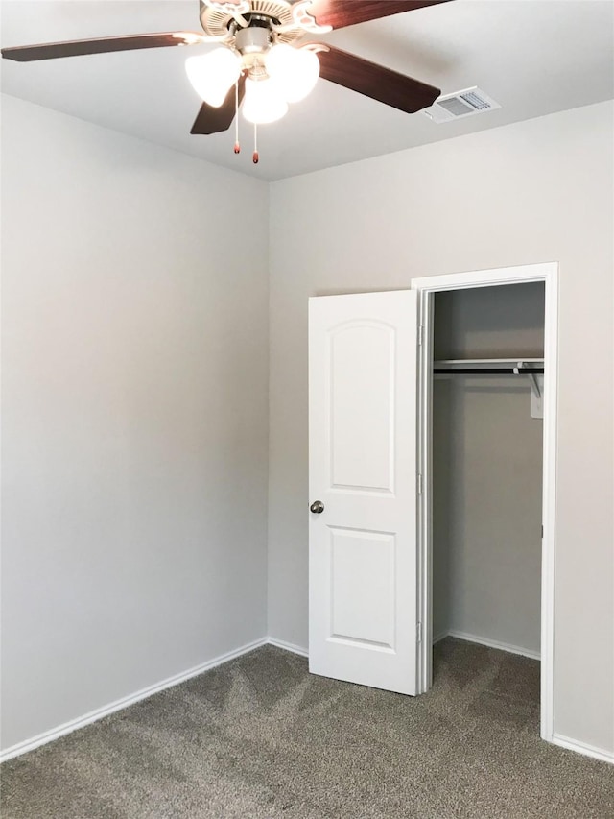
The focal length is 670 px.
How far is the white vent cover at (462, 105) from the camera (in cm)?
287.7
